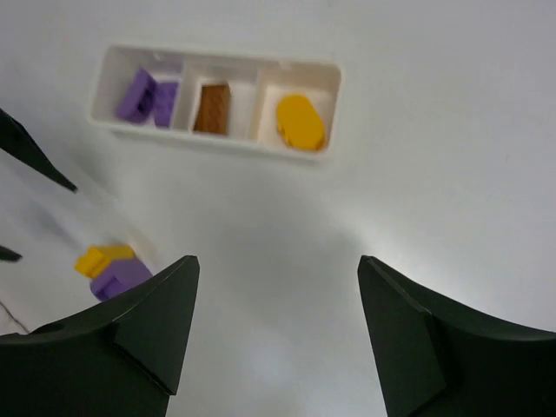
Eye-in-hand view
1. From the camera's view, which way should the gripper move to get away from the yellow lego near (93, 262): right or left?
right
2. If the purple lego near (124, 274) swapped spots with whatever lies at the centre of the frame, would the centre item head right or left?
left
